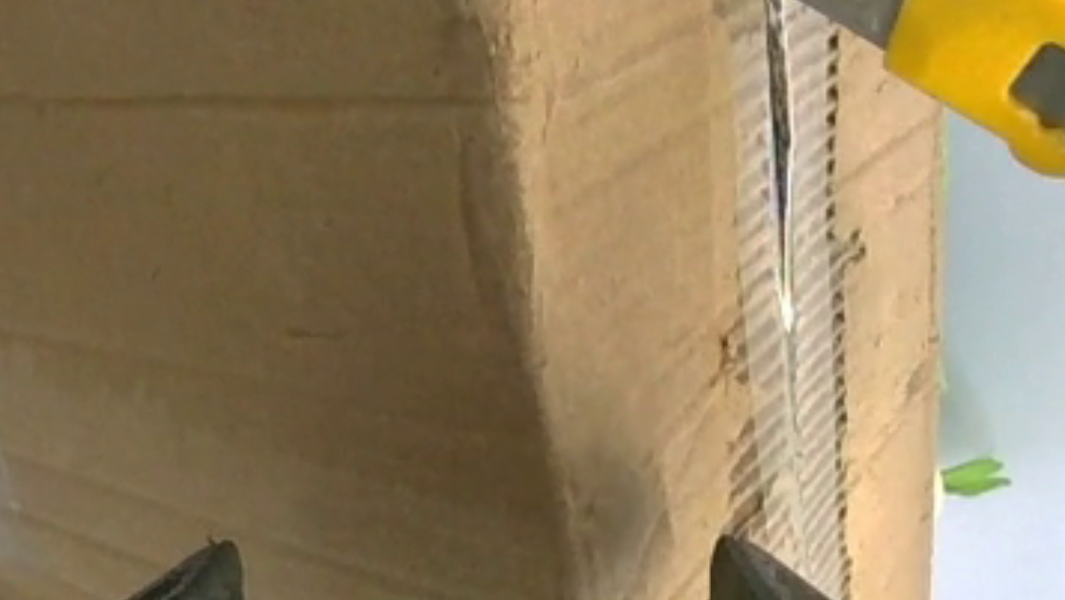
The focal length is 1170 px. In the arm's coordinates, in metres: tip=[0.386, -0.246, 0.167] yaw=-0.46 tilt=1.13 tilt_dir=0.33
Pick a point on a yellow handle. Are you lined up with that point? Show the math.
Yellow handle: at (979, 22)
Going straight down, the gripper lands at: (332, 539)
Gap right in the image ≈ 0.053 m
Gap up in the image ≈ 0.070 m
Image right, in the arm's axes = (cos(yaw), sin(yaw)) = (cos(-0.46), sin(-0.46)) = (0.896, -0.444)
Image up, in the arm's axes = (-sin(yaw), cos(yaw)) = (0.444, 0.896)
Move = gap right × image right + gap up × image up = 0.053 × (0.896, -0.444) + 0.070 × (0.444, 0.896) = (0.079, 0.039) m
Target = tip + move = (0.386, -0.246) + (0.079, 0.039) = (0.465, -0.207) m
Length of the move = √(0.079² + 0.039²) = 0.088 m
Lined up (within 0.02 m)? 0.088 ≥ 0.02, so no
